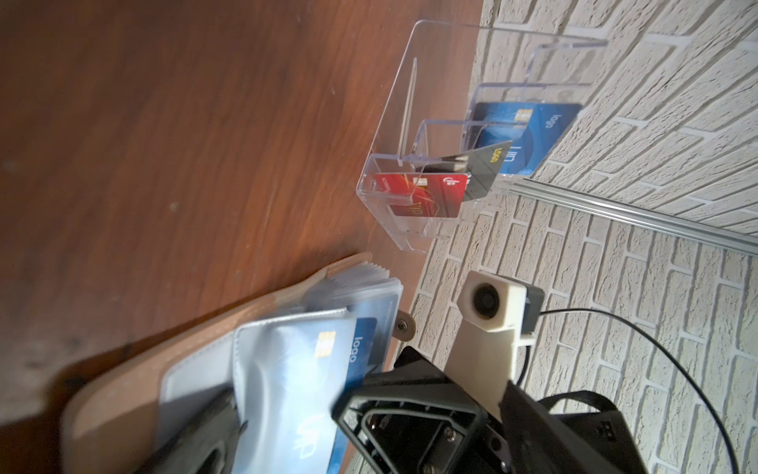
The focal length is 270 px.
If the blue credit card at <365, 340> is struck on the side facing away from the black card at <484, 164>, which way does it get knocked from the camera's view, right or left?
right

If the wrist camera were rolled a full turn about its viewing axis before the shot, which side of the black card at <484, 164> would the blue credit card at <365, 340> appear on, right or left?
left

Tearing strips off a print of this image starting at its top, which of the blue credit card at <365, 340> or the black card at <484, 164> is torn away first?
the black card

